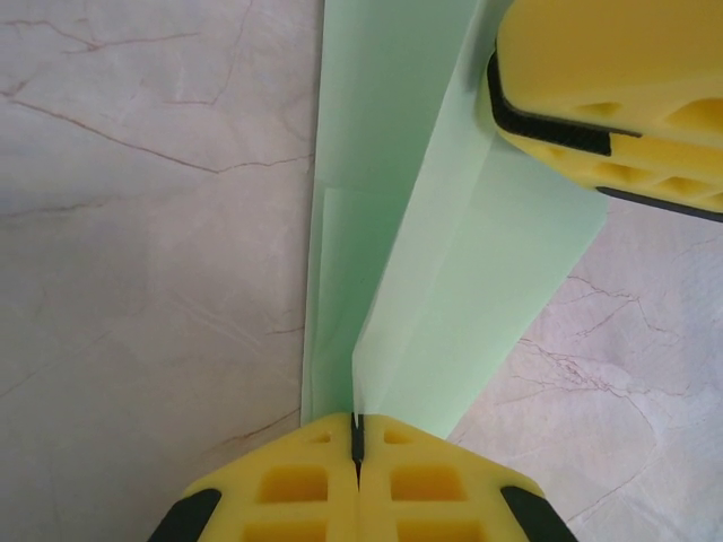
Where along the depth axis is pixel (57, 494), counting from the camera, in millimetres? About 67 millimetres.
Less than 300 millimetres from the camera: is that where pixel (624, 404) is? Yes.
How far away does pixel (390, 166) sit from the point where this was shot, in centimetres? Pixel (390, 166) sits about 10.1 centimetres away.
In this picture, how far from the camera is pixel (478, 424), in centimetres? About 12.1 centimetres from the camera.
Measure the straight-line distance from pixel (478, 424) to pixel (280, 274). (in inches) ~2.8 inches
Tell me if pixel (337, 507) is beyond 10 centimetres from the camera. No.
